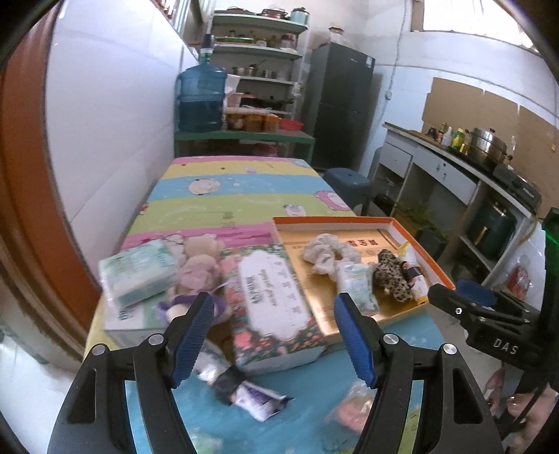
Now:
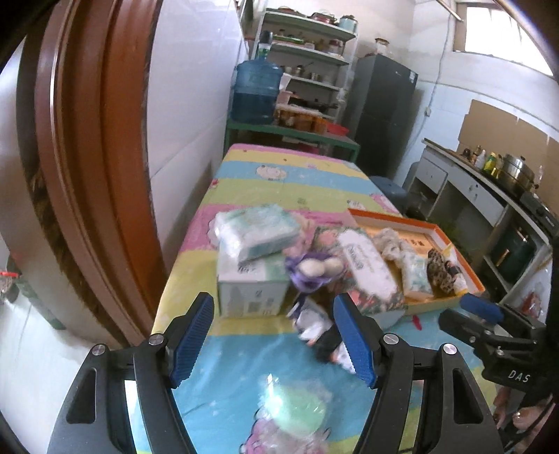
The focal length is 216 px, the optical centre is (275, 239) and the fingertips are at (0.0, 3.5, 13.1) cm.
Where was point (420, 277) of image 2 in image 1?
[358, 293]
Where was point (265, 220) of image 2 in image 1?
[138, 264]
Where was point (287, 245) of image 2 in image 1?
[167, 285]
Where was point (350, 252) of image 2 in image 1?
[249, 282]
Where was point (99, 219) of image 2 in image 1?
[31, 267]
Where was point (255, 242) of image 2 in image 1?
[125, 291]
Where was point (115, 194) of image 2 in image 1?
[35, 246]
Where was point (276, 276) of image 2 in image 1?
[152, 323]
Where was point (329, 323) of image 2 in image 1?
[224, 365]
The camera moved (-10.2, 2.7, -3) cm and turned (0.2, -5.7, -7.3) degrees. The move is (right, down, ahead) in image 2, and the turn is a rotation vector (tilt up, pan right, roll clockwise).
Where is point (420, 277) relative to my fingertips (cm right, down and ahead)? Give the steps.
In image 1: (358, 293)
Lens distortion: too large to triangulate
Depth by eye ~ 27.7 cm
Right of the camera ~ 22.4 cm
Down from the camera ~ 5.9 cm
From the fingertips = (right, down, depth) - fingertips = (22.4, 5.9, 27.7) - (0.0, 3.5, 13.1) = (22.4, 2.4, 14.6) cm
Between the fingers? no
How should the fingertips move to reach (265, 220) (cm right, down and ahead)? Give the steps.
In image 1: (138, 264)
Lens distortion: too large to triangulate
Depth by eye ~ 21.1 cm
Right of the camera = (x - centre x) * depth / focal length = (265 - 275) * 21.1 / 216 = -1.0 cm
Down from the camera = (y - centre y) * depth / focal length = (220 - 239) * 21.1 / 216 = -1.9 cm
From the fingertips = (right, down, depth) - fingertips = (-1.0, -1.9, 21.1) - (0.0, 3.5, 13.1) = (-1.0, -5.4, 8.0) cm
Between the fingers? no
